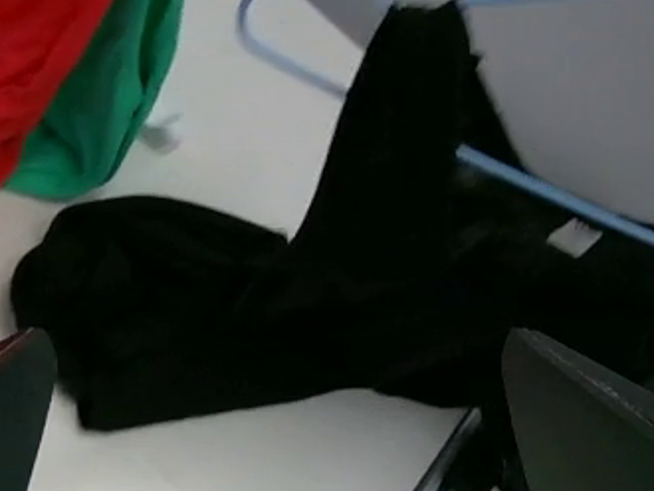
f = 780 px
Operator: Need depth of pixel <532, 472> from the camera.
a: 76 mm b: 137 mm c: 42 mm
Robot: b
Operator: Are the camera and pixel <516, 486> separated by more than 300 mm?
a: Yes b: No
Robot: a
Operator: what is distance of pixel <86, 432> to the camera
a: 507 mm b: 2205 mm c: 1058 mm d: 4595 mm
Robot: a
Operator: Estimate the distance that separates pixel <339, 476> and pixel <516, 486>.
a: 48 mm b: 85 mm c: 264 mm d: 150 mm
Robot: d
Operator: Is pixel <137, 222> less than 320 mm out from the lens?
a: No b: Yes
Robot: a
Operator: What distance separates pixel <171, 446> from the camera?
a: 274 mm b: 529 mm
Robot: b
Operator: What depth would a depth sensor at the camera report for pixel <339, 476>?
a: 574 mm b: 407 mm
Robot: a
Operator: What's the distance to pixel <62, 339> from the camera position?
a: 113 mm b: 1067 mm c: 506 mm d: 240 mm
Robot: c
